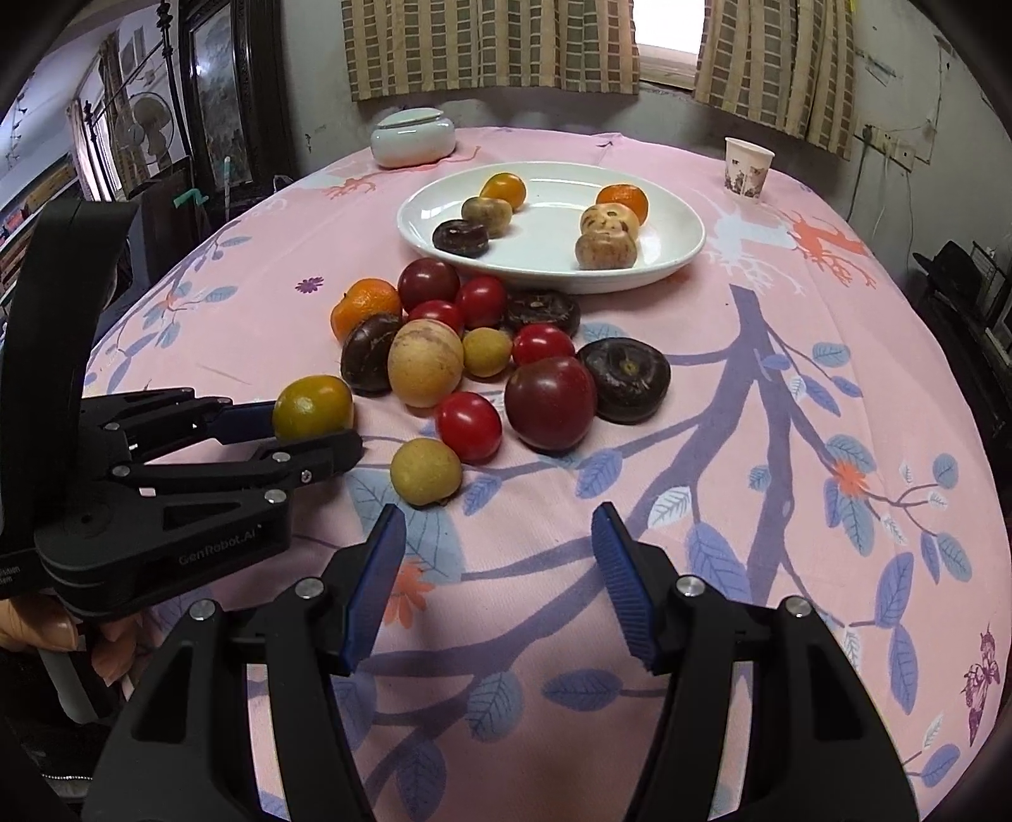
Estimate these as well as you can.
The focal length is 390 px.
A gripper closing on the small tan round fruit located at <427, 472> needs an opening of about 1.1 in.
The range from the camera to the pink desk cloth is 6.3 in.
A straight line from the white oval plate located at <536, 252> to the paper cup located at <750, 161> would be 14.4 in long.
